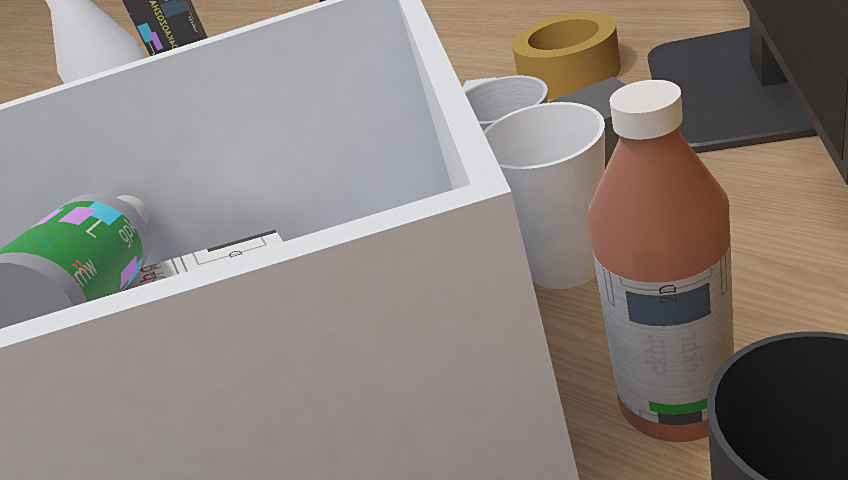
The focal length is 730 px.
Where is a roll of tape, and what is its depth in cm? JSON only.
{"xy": [569, 61], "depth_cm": 74.5}
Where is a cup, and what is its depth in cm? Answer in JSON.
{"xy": [552, 185], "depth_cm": 46.9}
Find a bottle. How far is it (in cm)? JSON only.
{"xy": [73, 256], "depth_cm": 39.5}
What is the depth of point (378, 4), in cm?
49.4
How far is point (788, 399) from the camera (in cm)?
32.9
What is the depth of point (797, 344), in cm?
30.9
